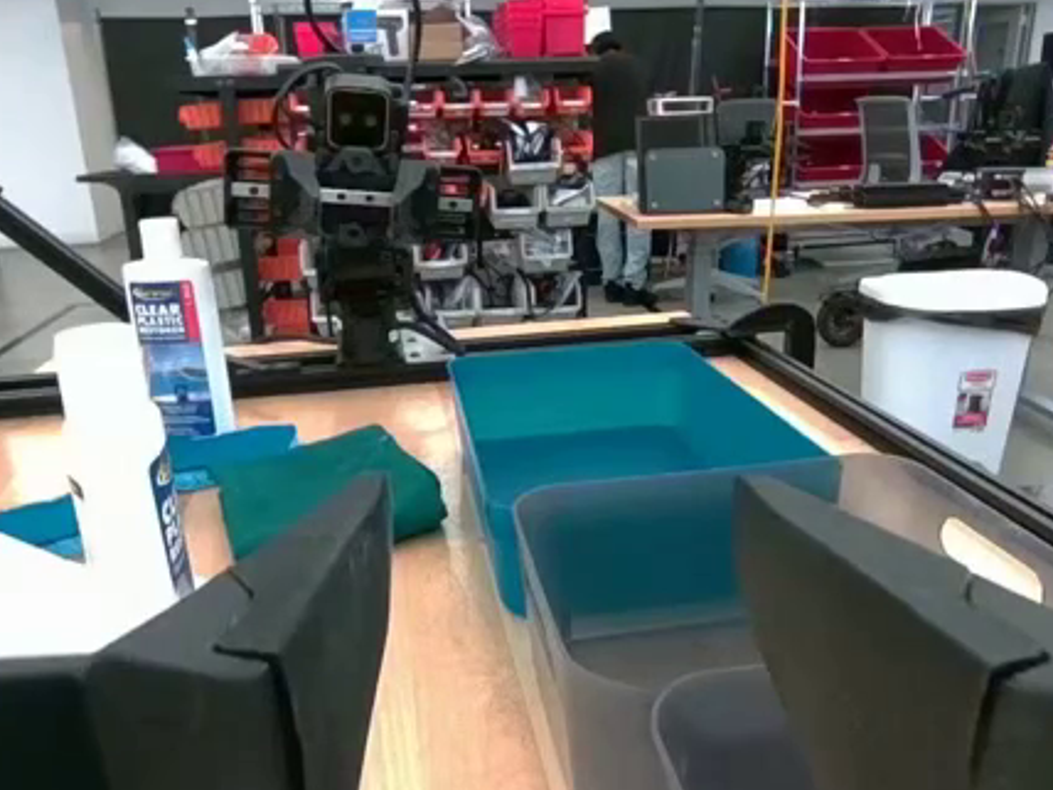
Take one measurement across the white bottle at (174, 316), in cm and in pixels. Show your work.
Real span ≈ 16.0 cm
Opposite edges: (156, 220), (198, 435)
Span in pixels = √((198 - 156)² + (435 - 220)²) = 219 px
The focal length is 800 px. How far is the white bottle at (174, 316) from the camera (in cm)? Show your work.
Distance from the camera = focal length · real span / span in pixels = 800 · 16.0 / 219 = 58.4 cm
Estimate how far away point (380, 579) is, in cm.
9.4
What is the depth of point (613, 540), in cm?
37.2
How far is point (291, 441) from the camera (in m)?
0.625
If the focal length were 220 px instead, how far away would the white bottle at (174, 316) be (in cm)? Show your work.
Distance from the camera = focal length · real span / span in pixels = 220 · 16.0 / 219 = 16.1 cm
